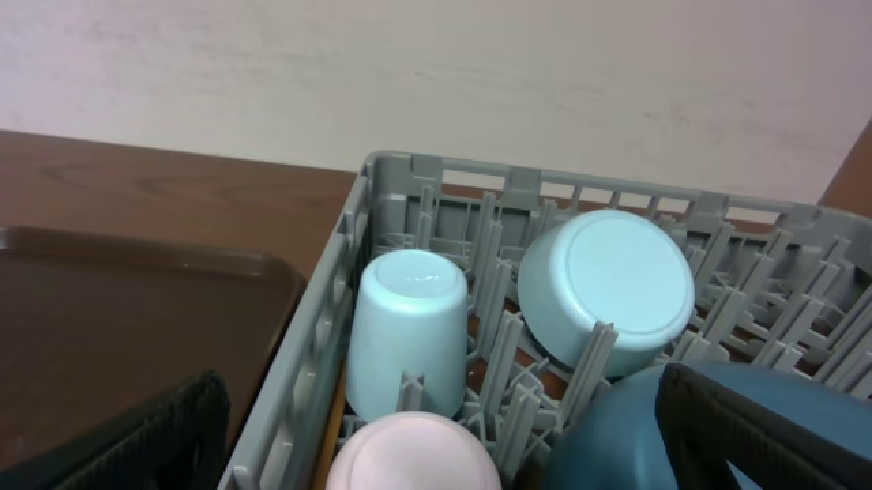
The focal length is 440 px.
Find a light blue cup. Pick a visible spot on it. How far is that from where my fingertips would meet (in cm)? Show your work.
Where the fingertips would meet: at (431, 405), depth ≈ 9.5 cm
Light blue cup: at (413, 298), depth ≈ 22.0 cm
Forward = object depth − fingertip depth = 22.0 − 9.5 = 12.5 cm
Right of the fingertips ≈ -0.9 cm
Down from the fingertips ≈ -0.7 cm
Total distance = √(forward² + right² + down²) = √(12.5² + (-0.9)² + (-0.7)²) = 12.6 cm
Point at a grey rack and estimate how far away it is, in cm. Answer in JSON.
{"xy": [782, 278], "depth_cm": 45.2}
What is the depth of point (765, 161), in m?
0.590
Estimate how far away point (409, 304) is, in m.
0.218
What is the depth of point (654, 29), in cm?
51.8
